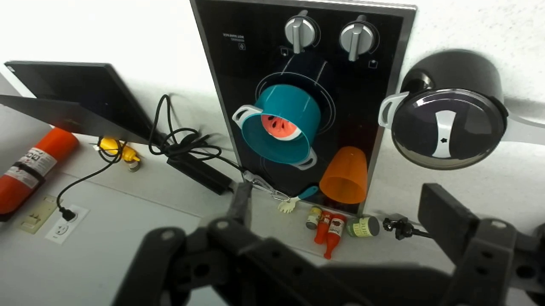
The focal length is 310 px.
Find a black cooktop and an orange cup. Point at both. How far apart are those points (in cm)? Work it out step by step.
Black cooktop: at (238, 72), depth ≈ 52.2 cm
Orange cup: at (347, 174), depth ≈ 50.3 cm
Offset in the image plane ≈ 24.5 cm
Depth offset = 52.2 - 50.3 = 1.9 cm
Total distance = √(offset in the image plane² + depth offset²) = √(24.5² + 1.9²) = 24.6 cm
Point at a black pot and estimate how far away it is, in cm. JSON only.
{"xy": [464, 70], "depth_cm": 33.8}
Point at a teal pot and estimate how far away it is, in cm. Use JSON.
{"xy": [293, 106], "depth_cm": 46.1}
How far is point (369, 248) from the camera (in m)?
0.741
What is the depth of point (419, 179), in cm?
56.8
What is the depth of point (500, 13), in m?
0.327
